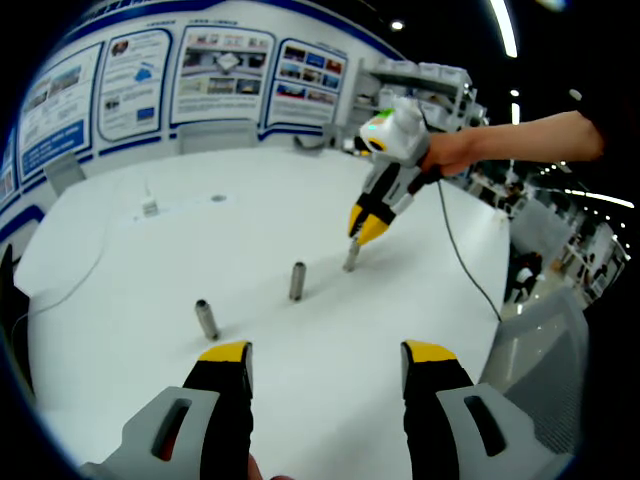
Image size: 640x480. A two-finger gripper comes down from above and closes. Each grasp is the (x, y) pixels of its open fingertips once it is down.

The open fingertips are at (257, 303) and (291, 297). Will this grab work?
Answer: No

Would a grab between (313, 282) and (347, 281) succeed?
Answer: No

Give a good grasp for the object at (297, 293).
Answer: [[281, 286], [311, 280]]

